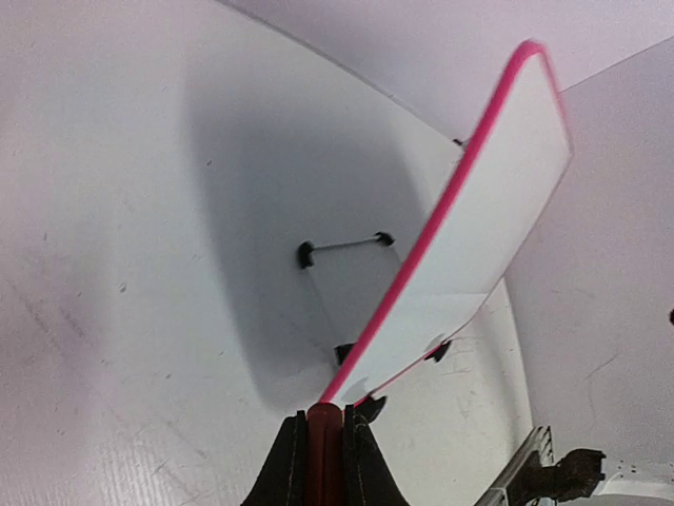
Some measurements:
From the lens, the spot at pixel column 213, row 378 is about 9.2in away.
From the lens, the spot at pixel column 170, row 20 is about 12.2in away.
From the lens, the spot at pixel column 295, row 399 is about 10.8in away.
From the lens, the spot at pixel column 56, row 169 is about 7.7in away.
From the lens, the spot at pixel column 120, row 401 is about 7.2in away.
